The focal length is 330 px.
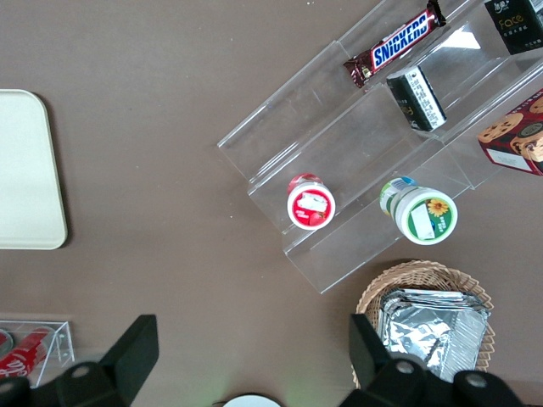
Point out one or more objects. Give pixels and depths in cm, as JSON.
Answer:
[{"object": "red gum", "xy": [310, 203], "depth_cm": 37.1}]

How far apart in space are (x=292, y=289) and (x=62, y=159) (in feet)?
1.472

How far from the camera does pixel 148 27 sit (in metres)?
0.481

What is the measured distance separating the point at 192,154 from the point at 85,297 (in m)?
0.343

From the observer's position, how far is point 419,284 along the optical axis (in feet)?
1.757

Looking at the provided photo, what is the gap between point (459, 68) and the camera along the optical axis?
18.42 inches

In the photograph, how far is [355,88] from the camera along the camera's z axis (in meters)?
0.499

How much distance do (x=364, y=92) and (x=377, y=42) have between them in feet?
0.240

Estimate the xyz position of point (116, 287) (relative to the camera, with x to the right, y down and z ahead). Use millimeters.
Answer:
(-292, 154, 597)

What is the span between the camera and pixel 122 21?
0.479 metres

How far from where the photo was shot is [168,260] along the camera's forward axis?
581 millimetres

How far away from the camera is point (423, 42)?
452 millimetres

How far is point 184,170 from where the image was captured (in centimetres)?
53.7

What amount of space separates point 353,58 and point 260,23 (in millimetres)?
147

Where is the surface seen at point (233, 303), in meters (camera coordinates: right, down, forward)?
(-0.077, 0.185, 0.602)

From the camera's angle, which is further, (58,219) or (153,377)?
(153,377)

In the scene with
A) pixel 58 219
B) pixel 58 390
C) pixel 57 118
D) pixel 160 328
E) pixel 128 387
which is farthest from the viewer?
pixel 160 328

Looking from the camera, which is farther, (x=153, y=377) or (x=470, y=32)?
(x=153, y=377)
